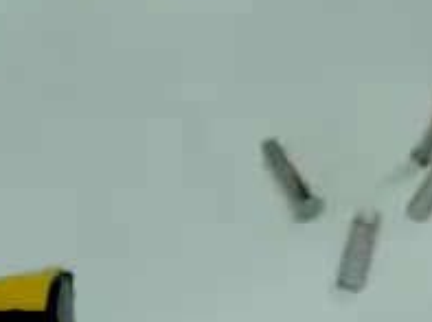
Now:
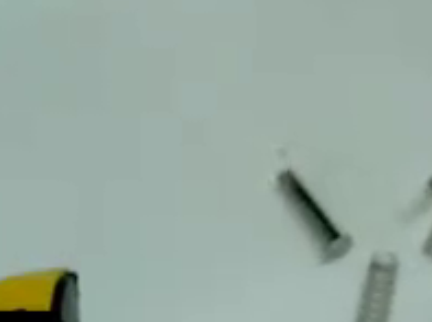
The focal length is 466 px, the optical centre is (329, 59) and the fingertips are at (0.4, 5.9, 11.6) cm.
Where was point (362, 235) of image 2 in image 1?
[347, 196]
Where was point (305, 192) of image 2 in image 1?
[285, 157]
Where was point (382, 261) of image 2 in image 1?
[366, 218]
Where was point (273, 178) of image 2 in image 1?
[259, 150]
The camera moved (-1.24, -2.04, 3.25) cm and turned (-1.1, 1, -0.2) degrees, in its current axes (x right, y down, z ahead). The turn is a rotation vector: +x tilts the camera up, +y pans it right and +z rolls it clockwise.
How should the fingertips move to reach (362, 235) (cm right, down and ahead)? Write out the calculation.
Match in image 1: (347, 196)
Lens distortion: too large to triangulate
Estimated depth: about 25.7 cm
Right of the camera: about 2.0 cm
Down from the camera: about 10.3 cm
From the fingertips = (right, down, depth) - fingertips = (2.0, 10.3, 25.7) - (0.4, 5.9, 11.6) = (1.6, 4.4, 14.1) cm
Between the fingers? no
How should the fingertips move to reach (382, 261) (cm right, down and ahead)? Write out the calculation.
Match in image 1: (366, 218)
Lens distortion: too large to triangulate
Estimated depth: about 24.3 cm
Right of the camera: about 3.0 cm
Down from the camera: about 11.4 cm
From the fingertips = (right, down, depth) - fingertips = (3.0, 11.4, 24.3) - (0.4, 5.9, 11.6) = (2.6, 5.5, 12.7) cm
Between the fingers? no
